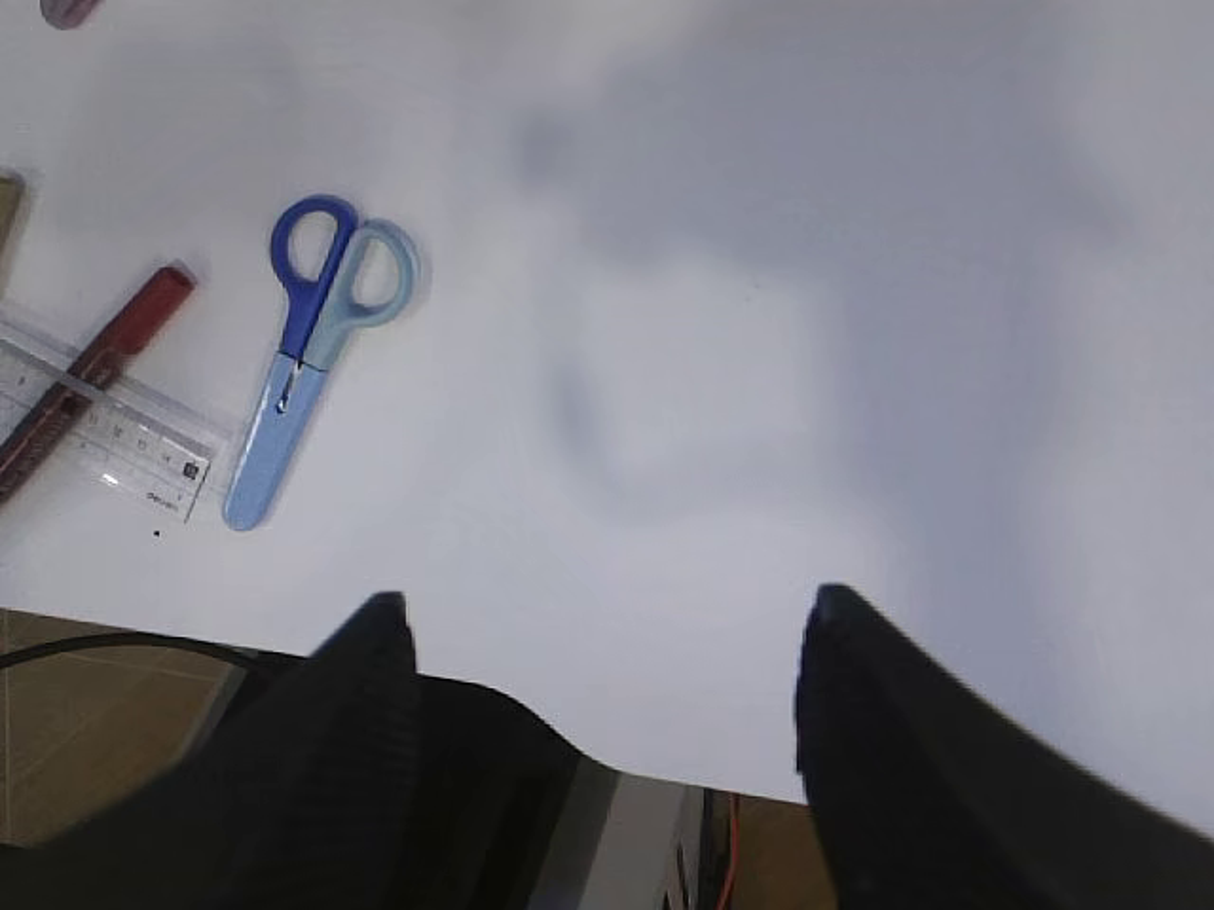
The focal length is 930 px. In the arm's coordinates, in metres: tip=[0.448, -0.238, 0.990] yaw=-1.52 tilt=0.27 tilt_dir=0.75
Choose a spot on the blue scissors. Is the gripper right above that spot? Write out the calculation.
Blue scissors: at (323, 308)
Where the gripper would land: (693, 371)
Error right in the image ≈ -0.126 m
Error up in the image ≈ 0.019 m
Image right, in the arm's axes = (cos(yaw), sin(yaw)) = (cos(-1.52), sin(-1.52)) = (0.051, -0.999)
Image up, in the arm's axes = (-sin(yaw), cos(yaw)) = (0.999, 0.051)
Move = error right × image right + error up × image up = -0.126 × (0.051, -0.999) + 0.019 × (0.999, 0.051) = (0.013, 0.127) m
Target = tip + move = (0.448, -0.238) + (0.013, 0.127) = (0.461, -0.111) m
Distance to move = √(0.013² + 0.127²) = 0.128 m
Lined up (within 0.02 m)? 0.128 ≥ 0.02, so no
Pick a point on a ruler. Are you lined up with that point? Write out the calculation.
Ruler: at (128, 446)
Where the gripper would land: (693, 371)
Error right in the image ≈ -0.203 m
Error up in the image ≈ -0.033 m
Image right, in the arm's axes = (cos(yaw), sin(yaw)) = (cos(-1.52), sin(-1.52)) = (0.051, -0.999)
Image up, in the arm's axes = (-sin(yaw), cos(yaw)) = (0.999, 0.051)
Move = error right × image right + error up × image up = -0.203 × (0.051, -0.999) + (-0.033) × (0.999, 0.051) = (-0.043, 0.201) m
Target = tip + move = (0.448, -0.238) + (-0.043, 0.201) = (0.405, -0.037) m
Distance to move = √((-0.043)² + 0.201²) = 0.206 m
Lined up (within 0.02 m)? 0.206 ≥ 0.02, so no
